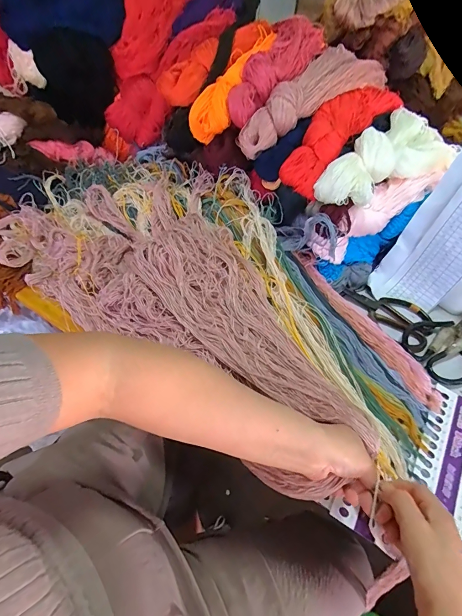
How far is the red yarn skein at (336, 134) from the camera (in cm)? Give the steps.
Edges: (386, 87), (290, 187)
True size ≈ 24.7 cm
Apparent size = √((386 − 290)² + (187 − 87)²) = 139 px
Focal length ≈ 340 px
Distance = focal length × true size ÷ apparent size = 340 × 24.7 ÷ 139 = 60.4 cm
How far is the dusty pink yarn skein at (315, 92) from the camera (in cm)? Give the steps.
Edges: (236, 143), (380, 63)
True size ≈ 30.1 cm
Apparent size = √((380 − 236)² + (143 − 63)²) = 165 px
Distance = focal length × true size ÷ apparent size = 340 × 30.1 ÷ 165 = 62.0 cm
